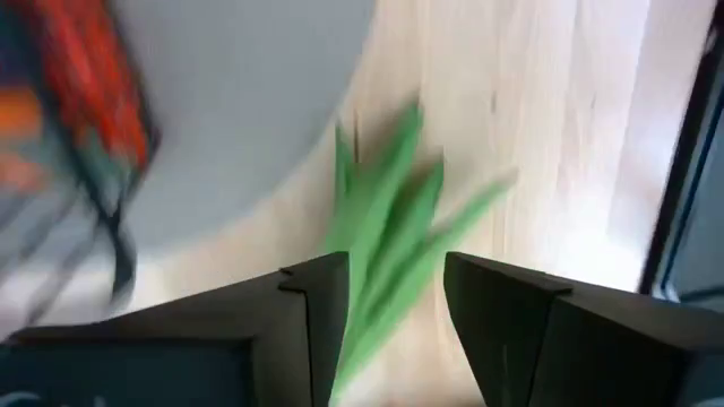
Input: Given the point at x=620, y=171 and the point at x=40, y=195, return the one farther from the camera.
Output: The point at x=620, y=171
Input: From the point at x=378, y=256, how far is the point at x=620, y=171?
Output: Approximately 19.3 cm
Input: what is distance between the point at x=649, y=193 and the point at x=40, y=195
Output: Approximately 41.2 cm
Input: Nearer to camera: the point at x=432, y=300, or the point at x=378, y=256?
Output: The point at x=378, y=256
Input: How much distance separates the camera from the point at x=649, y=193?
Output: Approximately 28.0 cm
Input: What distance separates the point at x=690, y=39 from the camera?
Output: Approximately 22.8 cm
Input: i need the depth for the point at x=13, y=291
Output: Approximately 23.2 cm
